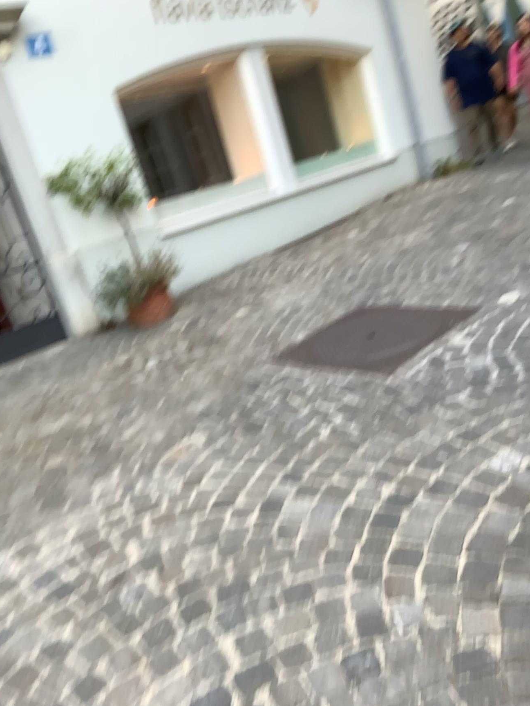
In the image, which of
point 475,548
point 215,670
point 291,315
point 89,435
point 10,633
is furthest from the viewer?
point 291,315

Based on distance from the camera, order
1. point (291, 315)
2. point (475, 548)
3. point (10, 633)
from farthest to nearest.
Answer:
1. point (291, 315)
2. point (10, 633)
3. point (475, 548)

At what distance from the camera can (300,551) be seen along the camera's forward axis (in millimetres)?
1993

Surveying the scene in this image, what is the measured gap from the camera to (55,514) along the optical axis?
2616 millimetres

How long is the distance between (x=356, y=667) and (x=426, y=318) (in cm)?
233

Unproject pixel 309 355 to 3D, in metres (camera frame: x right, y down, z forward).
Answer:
(0.24, 0.01, 3.57)

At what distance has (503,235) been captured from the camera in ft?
15.4

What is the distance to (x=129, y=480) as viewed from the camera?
274 centimetres

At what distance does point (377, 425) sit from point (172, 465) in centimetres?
87

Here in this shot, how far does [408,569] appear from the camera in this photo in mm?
1796

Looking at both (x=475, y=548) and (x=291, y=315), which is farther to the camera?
(x=291, y=315)

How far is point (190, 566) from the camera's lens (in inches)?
81.3

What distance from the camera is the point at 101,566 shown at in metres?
2.19

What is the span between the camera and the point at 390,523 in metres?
2.01

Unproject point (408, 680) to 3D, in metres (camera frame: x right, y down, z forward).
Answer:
(0.32, 0.72, 1.46)

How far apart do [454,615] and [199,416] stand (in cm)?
181

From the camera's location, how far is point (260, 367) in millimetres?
3626

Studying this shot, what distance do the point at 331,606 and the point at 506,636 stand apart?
443 millimetres

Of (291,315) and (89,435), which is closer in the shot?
(89,435)

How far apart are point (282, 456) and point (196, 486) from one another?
0.35m

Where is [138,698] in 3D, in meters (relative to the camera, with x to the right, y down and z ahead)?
(-0.31, 0.84, 1.63)

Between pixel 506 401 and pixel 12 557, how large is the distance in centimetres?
190
